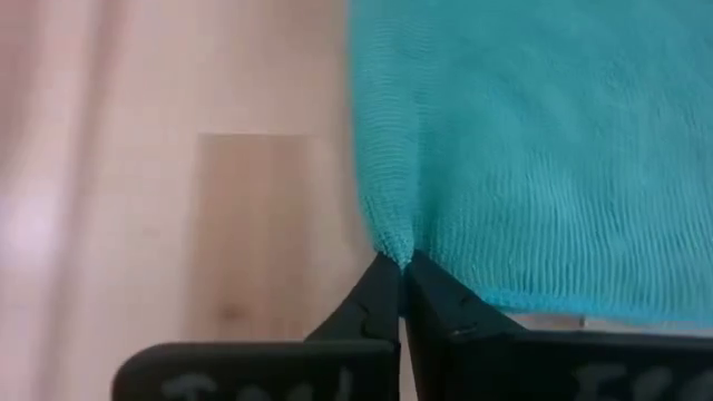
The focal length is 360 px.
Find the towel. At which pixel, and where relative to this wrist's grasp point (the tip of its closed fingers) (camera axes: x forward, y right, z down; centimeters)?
(535, 134), offset (2.2, 5.4, -4.3)

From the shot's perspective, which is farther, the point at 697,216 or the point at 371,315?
the point at 697,216

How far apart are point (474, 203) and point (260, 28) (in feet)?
0.35

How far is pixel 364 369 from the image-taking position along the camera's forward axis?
0.115 ft

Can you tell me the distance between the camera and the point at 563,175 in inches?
5.02

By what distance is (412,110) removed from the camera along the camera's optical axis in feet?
0.42

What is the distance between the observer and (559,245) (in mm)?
119

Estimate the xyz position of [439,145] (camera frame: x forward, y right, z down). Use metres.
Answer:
(0.129, 0.029, -0.020)

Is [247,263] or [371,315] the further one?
[247,263]

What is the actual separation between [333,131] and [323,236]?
39 millimetres

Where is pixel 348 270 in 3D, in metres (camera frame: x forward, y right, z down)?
(0.123, -0.003, 0.023)

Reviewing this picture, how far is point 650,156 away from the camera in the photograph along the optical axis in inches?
5.12

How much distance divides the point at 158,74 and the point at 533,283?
0.15 metres

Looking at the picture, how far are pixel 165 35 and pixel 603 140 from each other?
171 mm

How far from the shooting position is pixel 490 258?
0.388ft

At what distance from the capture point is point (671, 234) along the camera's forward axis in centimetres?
12.2

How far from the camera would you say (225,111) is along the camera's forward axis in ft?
0.44

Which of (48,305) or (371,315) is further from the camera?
(48,305)
